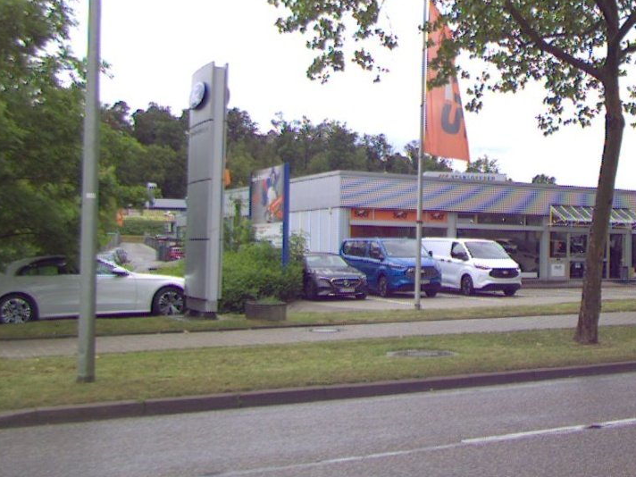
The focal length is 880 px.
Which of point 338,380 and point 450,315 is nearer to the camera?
point 338,380

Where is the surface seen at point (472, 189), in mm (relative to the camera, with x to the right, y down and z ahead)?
(6584, -2001, 36764)

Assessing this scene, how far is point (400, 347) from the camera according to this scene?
41.7 feet

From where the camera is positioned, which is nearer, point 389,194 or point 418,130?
point 418,130

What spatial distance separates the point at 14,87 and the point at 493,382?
10.4 meters

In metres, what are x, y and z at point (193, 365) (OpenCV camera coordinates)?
(-1.47, 1.49, 11.12)

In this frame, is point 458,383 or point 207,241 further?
point 207,241

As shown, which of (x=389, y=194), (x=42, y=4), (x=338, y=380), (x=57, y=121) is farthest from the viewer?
(x=389, y=194)

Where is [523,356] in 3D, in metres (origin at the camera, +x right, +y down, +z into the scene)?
(2.80, 1.56, 11.77)

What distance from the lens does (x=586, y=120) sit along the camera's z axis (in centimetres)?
1739

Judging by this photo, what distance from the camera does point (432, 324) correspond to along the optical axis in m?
15.7

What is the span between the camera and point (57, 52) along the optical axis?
17.9 m

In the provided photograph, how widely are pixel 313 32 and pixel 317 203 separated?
18.5 metres

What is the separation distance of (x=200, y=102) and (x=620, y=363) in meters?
9.05

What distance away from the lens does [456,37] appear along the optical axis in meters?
15.1

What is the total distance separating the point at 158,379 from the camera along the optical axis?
10045mm

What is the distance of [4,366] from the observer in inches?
434

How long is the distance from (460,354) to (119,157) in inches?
328

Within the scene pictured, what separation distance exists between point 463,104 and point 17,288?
934cm

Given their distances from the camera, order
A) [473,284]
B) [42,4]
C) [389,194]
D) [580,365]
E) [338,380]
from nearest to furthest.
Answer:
1. [338,380]
2. [580,365]
3. [42,4]
4. [473,284]
5. [389,194]

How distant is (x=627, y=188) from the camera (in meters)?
40.2

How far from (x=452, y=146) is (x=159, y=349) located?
9738 millimetres

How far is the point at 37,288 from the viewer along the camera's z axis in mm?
18524
